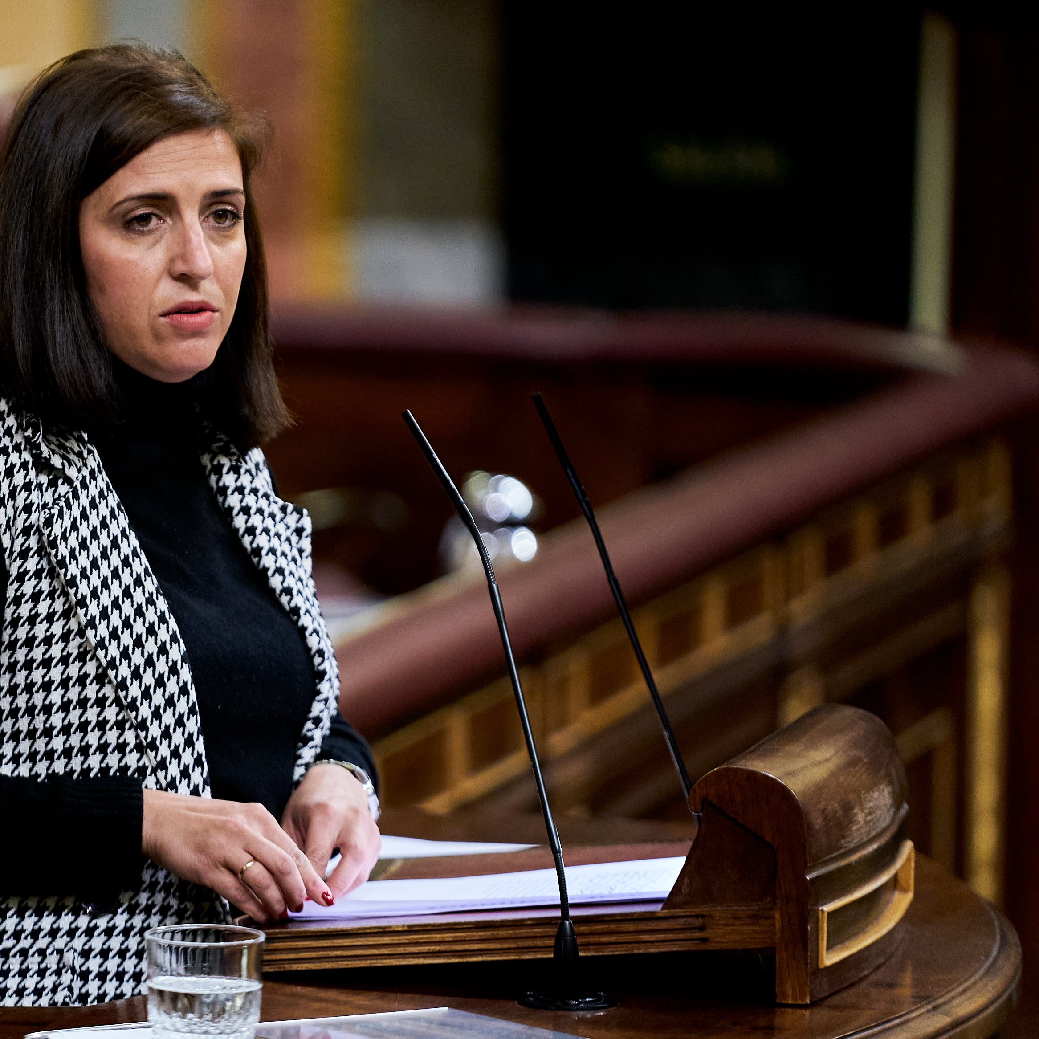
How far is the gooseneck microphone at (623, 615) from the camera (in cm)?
954.1
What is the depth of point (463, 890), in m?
9.48
